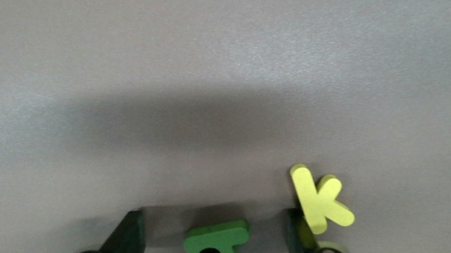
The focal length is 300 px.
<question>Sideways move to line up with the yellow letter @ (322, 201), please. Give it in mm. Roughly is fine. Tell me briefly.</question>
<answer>Approximately 52 mm right.</answer>
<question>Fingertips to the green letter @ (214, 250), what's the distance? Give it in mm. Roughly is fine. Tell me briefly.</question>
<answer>17 mm away.</answer>
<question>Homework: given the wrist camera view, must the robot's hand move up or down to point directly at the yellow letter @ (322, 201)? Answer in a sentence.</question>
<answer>Head up to aim at the yellow letter @ (322, 201).</answer>
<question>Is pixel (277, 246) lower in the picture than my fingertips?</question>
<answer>Yes.</answer>
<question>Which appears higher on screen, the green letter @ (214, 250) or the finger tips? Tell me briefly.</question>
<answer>In the photo, the finger tips appear higher than the green letter @ (214, 250).</answer>
